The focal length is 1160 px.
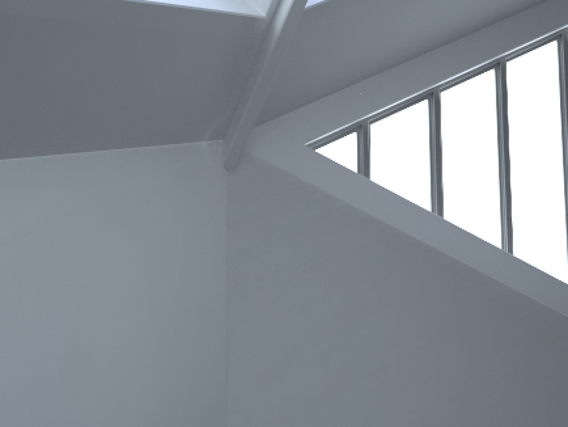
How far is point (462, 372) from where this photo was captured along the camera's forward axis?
1694 centimetres

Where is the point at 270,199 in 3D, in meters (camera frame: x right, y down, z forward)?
(-0.19, -0.19, 16.20)

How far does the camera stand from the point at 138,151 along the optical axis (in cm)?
1393

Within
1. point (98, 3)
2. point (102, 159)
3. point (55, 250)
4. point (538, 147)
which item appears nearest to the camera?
point (98, 3)

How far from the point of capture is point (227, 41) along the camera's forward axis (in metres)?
14.0

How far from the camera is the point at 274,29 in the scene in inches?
571

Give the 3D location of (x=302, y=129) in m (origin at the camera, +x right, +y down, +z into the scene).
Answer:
(0.27, -1.20, 16.66)

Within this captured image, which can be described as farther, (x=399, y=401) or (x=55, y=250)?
(x=399, y=401)

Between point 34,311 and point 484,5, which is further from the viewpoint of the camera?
point 484,5

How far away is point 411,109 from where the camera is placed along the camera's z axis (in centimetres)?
1827

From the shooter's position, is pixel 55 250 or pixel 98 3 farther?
pixel 55 250

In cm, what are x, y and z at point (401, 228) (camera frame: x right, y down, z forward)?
(171, 22, 1701)

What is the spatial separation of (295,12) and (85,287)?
4307 mm

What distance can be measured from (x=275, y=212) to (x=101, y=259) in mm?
3961

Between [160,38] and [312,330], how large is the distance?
205 inches

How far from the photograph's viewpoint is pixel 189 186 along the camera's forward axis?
48.9 ft

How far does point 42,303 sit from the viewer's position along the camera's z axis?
38.1 ft

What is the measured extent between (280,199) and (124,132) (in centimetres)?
345

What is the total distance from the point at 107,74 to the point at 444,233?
6883 millimetres

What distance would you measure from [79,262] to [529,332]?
26.3 ft

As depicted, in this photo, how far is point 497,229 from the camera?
1849cm

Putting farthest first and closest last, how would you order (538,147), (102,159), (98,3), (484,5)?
(538,147)
(484,5)
(102,159)
(98,3)

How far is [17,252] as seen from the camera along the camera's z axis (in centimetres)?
1132
